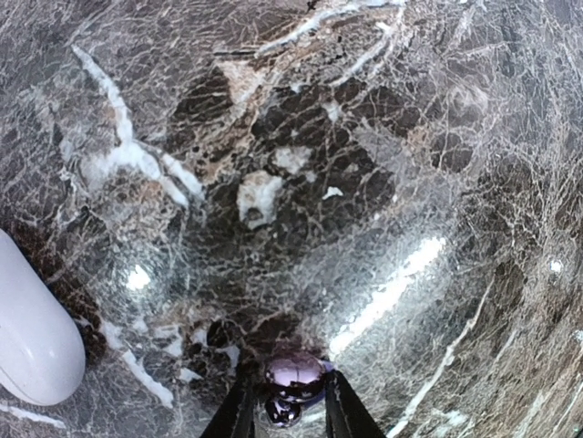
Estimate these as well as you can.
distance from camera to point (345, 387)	7.9cm
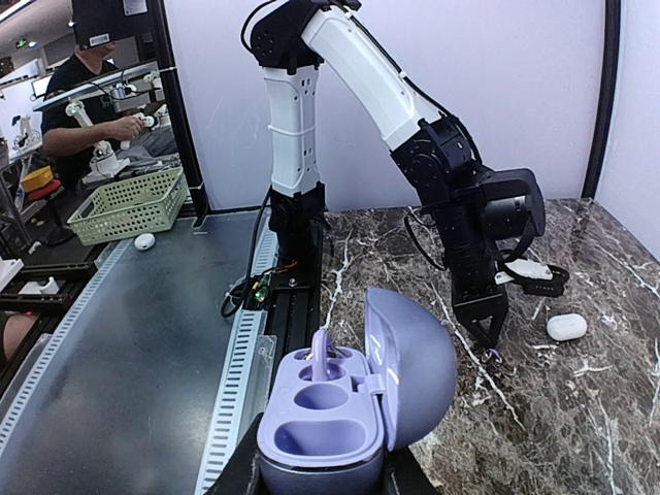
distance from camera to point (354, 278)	58.2cm
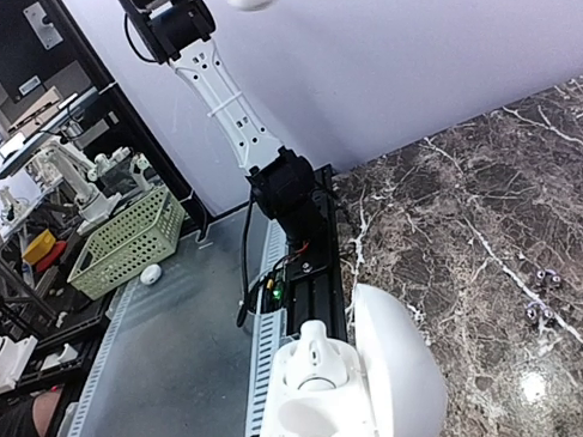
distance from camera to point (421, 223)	53.8cm
